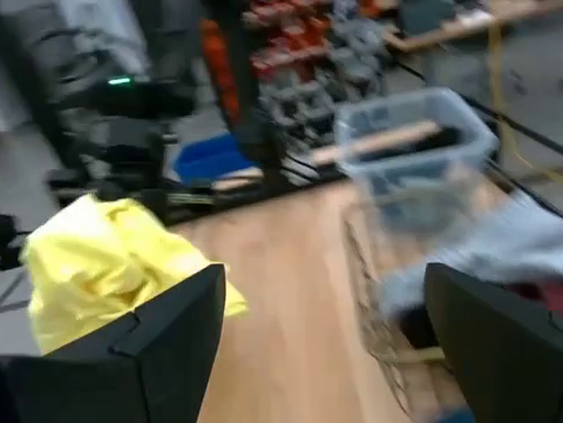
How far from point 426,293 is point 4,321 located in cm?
272.7

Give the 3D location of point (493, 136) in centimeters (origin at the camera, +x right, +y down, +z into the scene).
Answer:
(24.9, -8.8, 43.7)

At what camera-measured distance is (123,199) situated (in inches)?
15.99

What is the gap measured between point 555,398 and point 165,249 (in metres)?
0.357

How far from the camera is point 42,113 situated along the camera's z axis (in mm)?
653

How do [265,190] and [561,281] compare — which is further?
[265,190]

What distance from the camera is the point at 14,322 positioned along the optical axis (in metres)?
2.147

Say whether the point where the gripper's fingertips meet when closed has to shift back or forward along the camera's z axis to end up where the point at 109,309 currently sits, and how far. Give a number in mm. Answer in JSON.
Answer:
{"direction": "forward", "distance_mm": 229}

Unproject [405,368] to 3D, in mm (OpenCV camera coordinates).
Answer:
(130, 164, 391)

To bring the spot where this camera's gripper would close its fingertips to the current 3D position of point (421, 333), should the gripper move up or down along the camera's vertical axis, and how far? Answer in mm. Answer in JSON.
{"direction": "down", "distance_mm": 101}

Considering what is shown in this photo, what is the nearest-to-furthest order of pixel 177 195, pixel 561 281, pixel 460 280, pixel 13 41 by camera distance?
1. pixel 460 280
2. pixel 561 281
3. pixel 177 195
4. pixel 13 41

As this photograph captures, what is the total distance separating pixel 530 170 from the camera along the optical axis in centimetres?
199.1

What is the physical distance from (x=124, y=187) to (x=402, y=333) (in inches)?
13.17

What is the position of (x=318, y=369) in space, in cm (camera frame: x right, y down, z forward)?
(4.2, 17.6, 41.9)

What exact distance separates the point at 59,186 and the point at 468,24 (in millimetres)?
2327

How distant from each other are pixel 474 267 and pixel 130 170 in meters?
0.379

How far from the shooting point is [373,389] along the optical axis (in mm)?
382

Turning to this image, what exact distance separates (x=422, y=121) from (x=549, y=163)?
6.008ft

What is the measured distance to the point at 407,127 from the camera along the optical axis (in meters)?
0.652

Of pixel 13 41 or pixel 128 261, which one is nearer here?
pixel 128 261

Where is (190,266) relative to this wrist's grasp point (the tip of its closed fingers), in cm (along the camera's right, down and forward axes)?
(-10.2, 3.6, 26.7)

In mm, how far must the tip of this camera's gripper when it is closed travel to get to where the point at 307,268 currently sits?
468

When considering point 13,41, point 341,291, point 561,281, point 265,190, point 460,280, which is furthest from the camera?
point 265,190

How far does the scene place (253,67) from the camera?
667mm

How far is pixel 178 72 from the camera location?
0.500 meters

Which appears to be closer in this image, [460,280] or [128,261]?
[460,280]

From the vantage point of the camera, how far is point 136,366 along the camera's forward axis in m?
0.058
